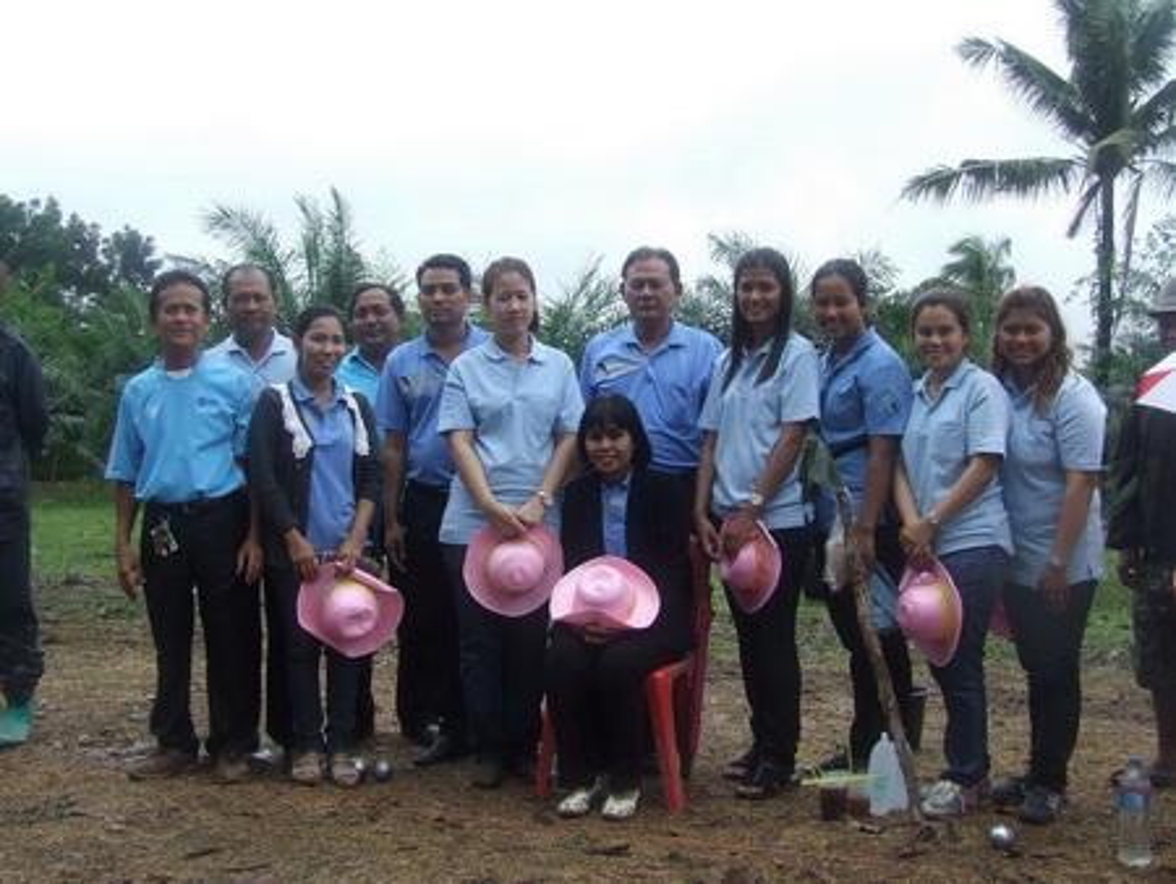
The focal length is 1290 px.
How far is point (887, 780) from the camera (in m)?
4.742
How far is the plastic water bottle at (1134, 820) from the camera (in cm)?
418.0
